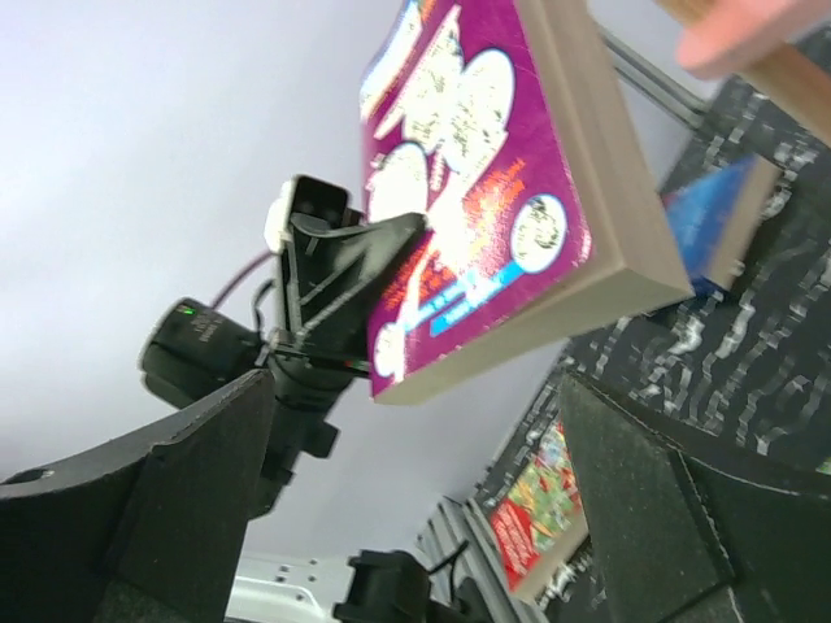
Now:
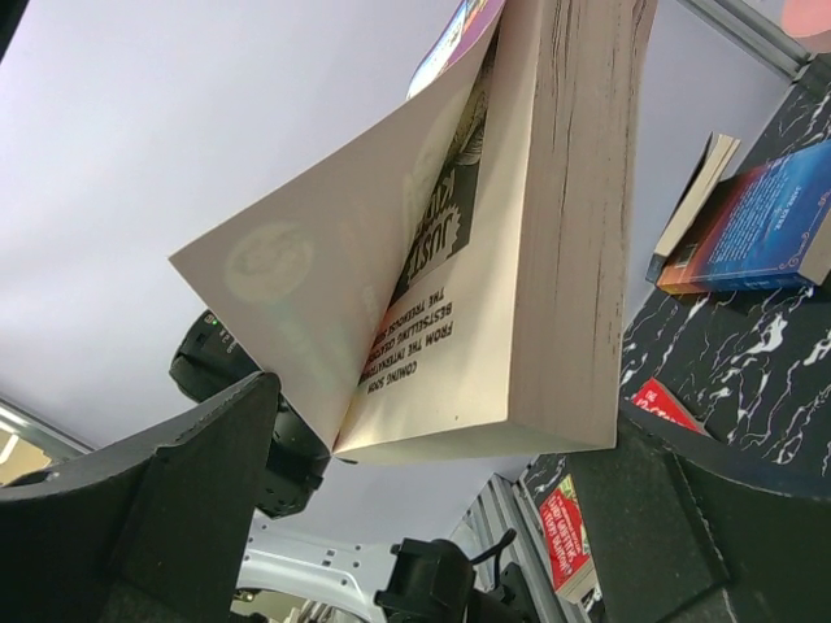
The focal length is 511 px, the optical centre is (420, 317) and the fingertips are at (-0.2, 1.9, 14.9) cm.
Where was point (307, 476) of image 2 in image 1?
[278, 472]
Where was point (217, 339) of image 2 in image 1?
[190, 328]
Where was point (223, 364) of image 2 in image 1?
[198, 353]
